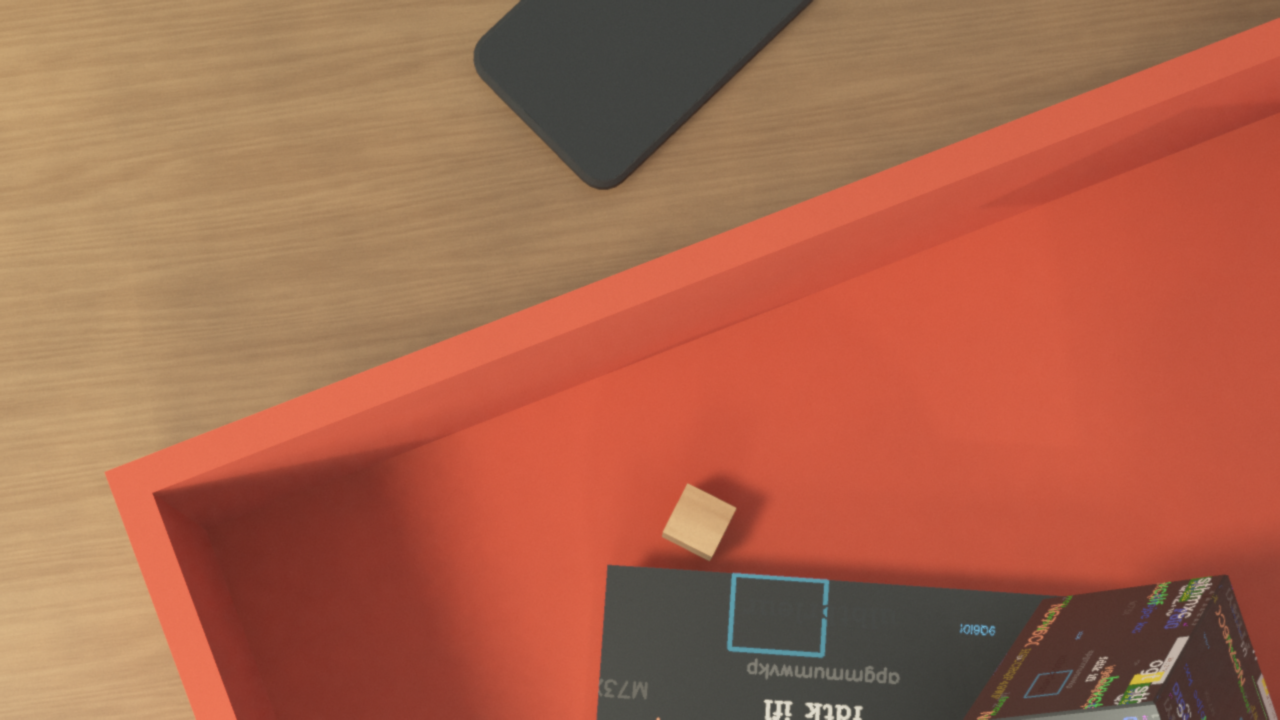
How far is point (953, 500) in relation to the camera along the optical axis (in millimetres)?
974

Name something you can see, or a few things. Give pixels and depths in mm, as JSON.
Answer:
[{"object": "cube", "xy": [698, 522], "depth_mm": 954}]

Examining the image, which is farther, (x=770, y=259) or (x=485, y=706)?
(x=485, y=706)

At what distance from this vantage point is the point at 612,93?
988 mm

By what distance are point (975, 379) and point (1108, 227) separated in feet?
0.23

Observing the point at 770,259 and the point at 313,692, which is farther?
the point at 313,692

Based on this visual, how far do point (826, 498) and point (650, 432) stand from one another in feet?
0.20

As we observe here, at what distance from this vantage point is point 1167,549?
0.97 meters

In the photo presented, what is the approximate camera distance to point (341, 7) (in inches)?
39.38

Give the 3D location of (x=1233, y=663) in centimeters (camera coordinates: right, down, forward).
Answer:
(17.8, 9.1, 87.8)

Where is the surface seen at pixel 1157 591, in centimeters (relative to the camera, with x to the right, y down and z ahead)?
(15.8, 7.1, 89.2)

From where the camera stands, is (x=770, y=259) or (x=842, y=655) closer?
(x=770, y=259)

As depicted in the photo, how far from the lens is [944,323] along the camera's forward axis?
98.3 cm

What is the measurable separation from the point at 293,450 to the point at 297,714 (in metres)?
0.12

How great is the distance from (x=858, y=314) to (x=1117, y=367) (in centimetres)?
8.9

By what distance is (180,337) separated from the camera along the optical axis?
98.2cm

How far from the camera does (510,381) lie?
91.3cm

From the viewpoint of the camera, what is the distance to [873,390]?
979 mm
